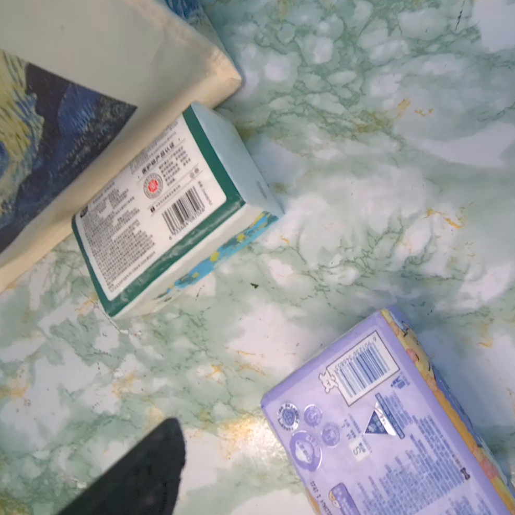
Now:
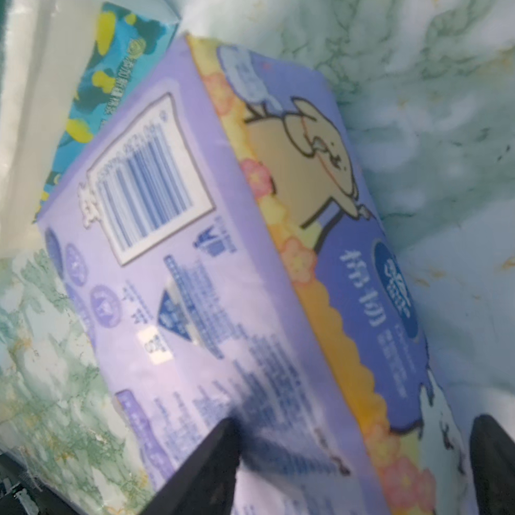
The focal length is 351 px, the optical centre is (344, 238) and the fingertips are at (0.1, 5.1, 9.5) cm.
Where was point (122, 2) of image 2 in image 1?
[268, 209]
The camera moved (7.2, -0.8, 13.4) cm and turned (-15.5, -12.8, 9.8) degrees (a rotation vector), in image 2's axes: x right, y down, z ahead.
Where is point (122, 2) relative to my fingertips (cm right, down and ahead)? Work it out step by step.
In image 1: (268, 209)
Lens distortion: small
Without the rotation = (268, 209) rotated by (15.5, 12.8, -9.8) degrees = (333, 118)
Shift in x = 333 - 122 = 211 px
Pixels from centre = 333 - 344 = -11 px
Depth = (focal length · move right - pixels from centre · move ahead) / shift = (351 · 7.2 - (-11) · 13.4) / 211 = (2527.2 - (-147.4)) / 211 = 2674.6 / 211 = 12.7 cm
Right of the camera ≈ -8.1 cm
Down from the camera ≈ -8.0 cm
Offset = (right, down, depth) - fingertips = (-8.1, -8.0, 12.7) - (0.1, 5.1, 9.5) = (-8.2, -13.1, 3.2) cm
Is that point where the fingertips would close? no
